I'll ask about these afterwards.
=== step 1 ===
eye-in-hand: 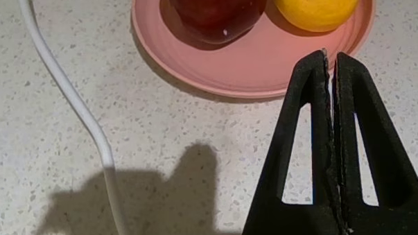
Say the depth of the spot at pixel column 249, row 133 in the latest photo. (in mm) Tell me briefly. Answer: Approximately 334 millimetres.
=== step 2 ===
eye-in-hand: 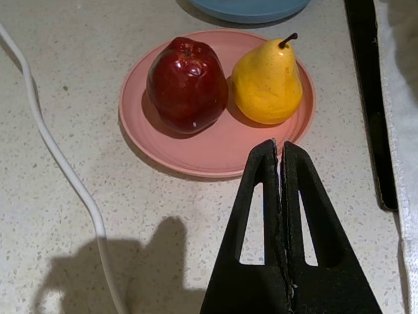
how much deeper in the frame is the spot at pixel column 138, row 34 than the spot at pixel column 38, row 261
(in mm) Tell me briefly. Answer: My estimate is 155 millimetres.
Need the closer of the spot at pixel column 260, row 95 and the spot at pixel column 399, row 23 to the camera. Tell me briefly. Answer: The spot at pixel column 260, row 95 is the nearer one.
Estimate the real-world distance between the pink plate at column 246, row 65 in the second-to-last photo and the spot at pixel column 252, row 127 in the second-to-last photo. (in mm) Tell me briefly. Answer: They're about 54 millimetres apart.
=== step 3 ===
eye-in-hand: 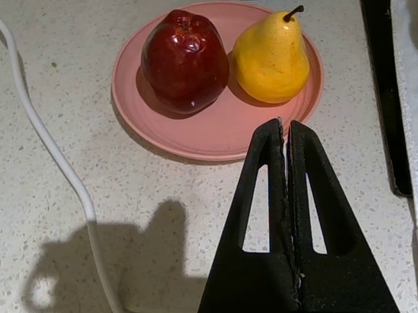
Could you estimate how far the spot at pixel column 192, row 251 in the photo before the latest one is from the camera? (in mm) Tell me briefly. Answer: Somewhere near 313 millimetres.
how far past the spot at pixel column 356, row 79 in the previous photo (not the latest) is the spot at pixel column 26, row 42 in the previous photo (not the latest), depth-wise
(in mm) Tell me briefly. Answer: 65 millimetres more distance.
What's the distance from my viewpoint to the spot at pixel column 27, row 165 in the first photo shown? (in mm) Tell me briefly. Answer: Its depth is about 348 millimetres.
